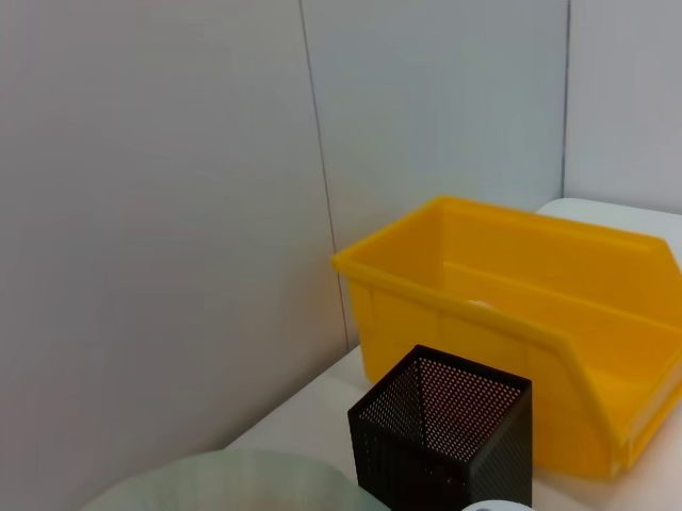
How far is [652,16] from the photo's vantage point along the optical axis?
2.240 feet

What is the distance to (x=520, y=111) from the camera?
71.4cm

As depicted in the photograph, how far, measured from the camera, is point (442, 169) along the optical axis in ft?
2.077

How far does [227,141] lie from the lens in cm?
44.3

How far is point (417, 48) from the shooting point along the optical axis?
0.564 m

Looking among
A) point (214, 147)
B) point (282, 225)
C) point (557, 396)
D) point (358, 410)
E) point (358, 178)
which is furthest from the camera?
point (358, 178)

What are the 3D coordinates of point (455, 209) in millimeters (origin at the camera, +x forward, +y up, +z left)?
(545, 41, -102)

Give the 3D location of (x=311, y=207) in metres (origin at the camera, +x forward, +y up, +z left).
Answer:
(0.516, 0.041, 0.018)

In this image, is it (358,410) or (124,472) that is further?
(124,472)

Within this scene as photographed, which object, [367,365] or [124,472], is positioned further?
[367,365]

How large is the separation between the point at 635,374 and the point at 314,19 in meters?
0.350

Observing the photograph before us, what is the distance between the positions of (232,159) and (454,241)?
0.211 metres

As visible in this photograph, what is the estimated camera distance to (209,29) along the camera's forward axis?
41.4 cm

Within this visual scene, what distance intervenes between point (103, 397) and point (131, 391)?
19 mm

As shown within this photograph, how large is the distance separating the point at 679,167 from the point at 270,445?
1.813 feet

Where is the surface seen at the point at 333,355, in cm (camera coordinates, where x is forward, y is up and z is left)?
(57.8, -8.7, 0.1)

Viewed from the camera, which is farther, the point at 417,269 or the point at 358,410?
the point at 417,269

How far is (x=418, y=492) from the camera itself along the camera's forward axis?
0.327m

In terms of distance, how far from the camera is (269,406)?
0.532 m

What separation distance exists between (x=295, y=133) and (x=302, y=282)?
4.77 inches

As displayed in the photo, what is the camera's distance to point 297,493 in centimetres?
38.3

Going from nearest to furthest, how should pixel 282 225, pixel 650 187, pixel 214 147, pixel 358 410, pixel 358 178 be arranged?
1. pixel 358 410
2. pixel 214 147
3. pixel 282 225
4. pixel 358 178
5. pixel 650 187

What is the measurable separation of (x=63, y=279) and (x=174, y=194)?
8.6 centimetres
